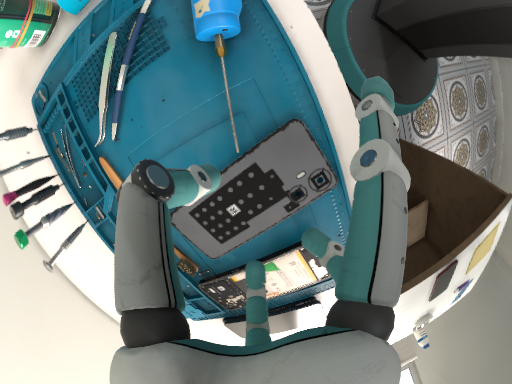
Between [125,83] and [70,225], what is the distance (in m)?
0.24

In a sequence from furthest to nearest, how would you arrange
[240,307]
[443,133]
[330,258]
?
[443,133] > [240,307] > [330,258]

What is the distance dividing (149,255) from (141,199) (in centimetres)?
1.9

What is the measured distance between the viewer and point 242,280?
0.22 metres

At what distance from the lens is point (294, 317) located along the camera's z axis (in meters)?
0.26

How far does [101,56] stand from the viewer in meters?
0.11

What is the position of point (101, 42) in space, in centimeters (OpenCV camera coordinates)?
(-14.9, -14.4, 10.3)

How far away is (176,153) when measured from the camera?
0.16m

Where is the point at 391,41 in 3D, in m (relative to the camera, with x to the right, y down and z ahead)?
(0.516, -0.573, 0.447)

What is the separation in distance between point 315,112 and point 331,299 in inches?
10.87

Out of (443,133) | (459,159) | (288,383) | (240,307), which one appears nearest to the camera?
(288,383)

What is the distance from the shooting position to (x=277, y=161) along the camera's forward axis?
0.525 feet

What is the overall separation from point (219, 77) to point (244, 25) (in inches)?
1.92

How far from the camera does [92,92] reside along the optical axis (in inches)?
5.00

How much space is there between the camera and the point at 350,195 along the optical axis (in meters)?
0.18

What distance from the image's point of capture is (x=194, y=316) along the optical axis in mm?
264

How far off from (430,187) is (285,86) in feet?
3.30

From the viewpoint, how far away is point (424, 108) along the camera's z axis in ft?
2.54

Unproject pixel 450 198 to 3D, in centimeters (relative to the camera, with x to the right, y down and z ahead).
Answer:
(85.7, 2.9, 54.5)

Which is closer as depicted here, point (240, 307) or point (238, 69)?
point (238, 69)

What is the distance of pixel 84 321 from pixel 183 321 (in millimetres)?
542

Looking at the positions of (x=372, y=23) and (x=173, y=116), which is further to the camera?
(x=372, y=23)

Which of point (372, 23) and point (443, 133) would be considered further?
point (443, 133)
